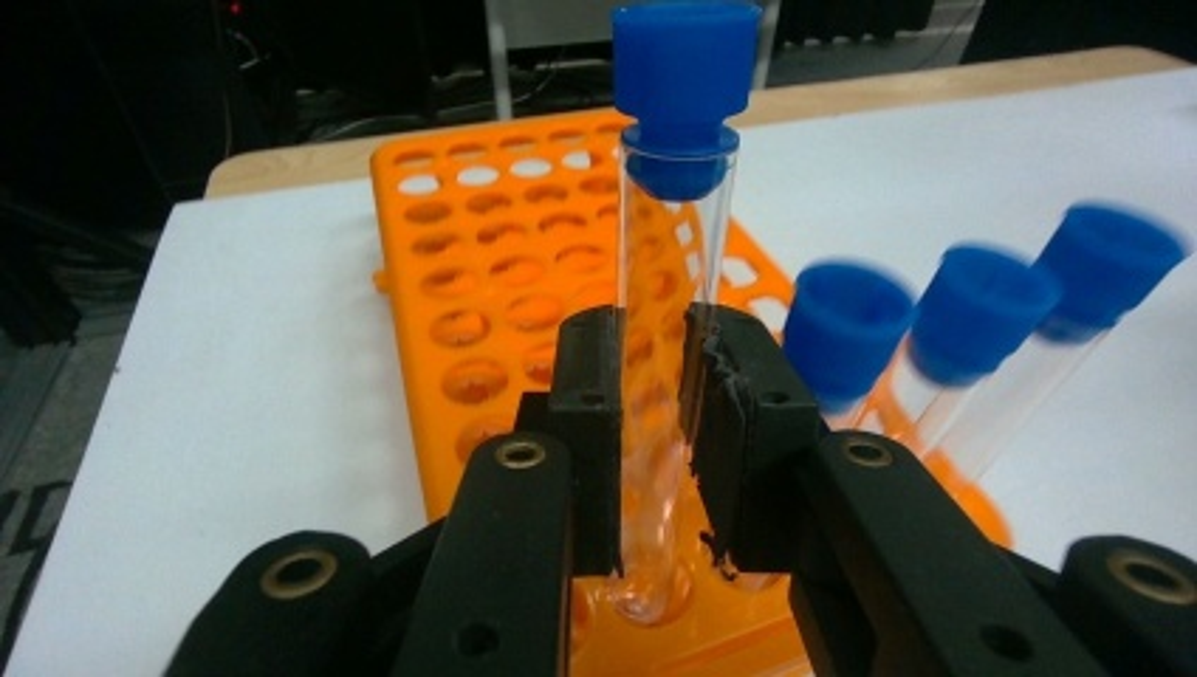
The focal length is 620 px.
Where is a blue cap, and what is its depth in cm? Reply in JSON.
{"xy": [851, 317], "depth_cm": 8.3}
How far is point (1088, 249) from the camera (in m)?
0.091
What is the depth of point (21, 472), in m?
0.948
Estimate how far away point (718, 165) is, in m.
0.065
